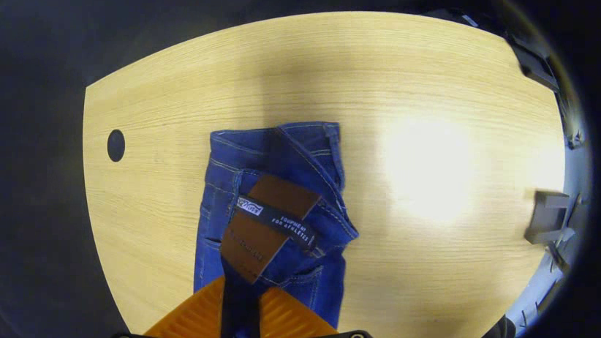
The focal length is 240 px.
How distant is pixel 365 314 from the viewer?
7.85 inches

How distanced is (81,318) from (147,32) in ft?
2.203

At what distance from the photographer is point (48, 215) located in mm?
185

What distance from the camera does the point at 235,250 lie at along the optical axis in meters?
0.123

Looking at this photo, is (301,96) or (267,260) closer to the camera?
(267,260)

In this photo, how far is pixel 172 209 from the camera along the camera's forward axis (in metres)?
0.242

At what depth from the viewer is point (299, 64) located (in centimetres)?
20.5

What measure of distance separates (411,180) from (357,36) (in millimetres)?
158

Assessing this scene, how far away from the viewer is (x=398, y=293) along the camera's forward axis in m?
0.192

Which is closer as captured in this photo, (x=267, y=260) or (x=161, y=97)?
(x=267, y=260)

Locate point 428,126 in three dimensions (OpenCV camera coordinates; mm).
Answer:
(118, -43, 185)

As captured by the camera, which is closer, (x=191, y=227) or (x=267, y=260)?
(x=267, y=260)

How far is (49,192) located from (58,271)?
15.7 cm

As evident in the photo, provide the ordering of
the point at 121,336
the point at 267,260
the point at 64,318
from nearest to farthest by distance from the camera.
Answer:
the point at 121,336 < the point at 267,260 < the point at 64,318

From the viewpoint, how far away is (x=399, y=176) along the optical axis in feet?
0.630

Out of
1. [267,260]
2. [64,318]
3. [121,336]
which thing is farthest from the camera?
[64,318]

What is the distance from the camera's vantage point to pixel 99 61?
0.259 meters

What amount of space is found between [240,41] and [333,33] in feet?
0.328

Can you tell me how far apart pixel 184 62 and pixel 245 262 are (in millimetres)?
257

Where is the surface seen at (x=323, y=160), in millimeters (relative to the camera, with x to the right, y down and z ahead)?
(19, -8, 188)

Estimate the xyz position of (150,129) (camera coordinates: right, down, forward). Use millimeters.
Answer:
(-184, -60, 243)

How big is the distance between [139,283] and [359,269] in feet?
1.135

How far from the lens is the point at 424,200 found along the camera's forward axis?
187 millimetres
